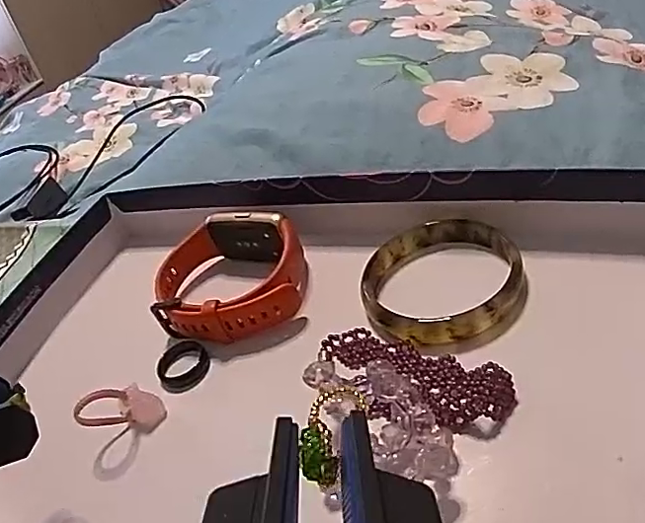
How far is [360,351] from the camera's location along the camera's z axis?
21.3 cm

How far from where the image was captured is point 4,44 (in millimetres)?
2217

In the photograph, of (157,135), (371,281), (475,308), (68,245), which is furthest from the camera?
(157,135)

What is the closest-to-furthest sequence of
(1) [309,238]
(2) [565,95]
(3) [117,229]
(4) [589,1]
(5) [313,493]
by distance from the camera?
(5) [313,493]
(1) [309,238]
(3) [117,229]
(2) [565,95]
(4) [589,1]

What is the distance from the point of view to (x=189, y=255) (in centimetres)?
27.9

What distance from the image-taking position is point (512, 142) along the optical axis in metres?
0.420

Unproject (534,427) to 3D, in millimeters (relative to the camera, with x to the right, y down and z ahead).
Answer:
(64, 50, 170)

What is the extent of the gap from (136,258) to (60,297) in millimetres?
48

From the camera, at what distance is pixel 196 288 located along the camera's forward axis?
0.923 ft

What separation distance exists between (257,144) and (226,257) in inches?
9.97

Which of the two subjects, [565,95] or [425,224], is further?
[565,95]

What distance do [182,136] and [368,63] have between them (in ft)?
0.650

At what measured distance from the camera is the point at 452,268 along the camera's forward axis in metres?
0.236

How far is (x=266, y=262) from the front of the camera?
277 mm

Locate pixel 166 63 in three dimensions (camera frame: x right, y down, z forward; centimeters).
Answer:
(-28.6, -36.7, 105.5)

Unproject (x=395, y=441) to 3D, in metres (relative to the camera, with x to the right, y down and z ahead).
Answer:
(0.021, 0.051, 0.167)

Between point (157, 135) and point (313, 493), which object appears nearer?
point (313, 493)

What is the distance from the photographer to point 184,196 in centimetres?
30.7

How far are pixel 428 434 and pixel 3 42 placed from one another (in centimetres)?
265.5

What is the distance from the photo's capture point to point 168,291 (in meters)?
0.266

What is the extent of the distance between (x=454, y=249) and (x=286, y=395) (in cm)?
9.1

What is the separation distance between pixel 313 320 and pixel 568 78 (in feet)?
1.200

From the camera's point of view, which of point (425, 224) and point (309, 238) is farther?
point (309, 238)
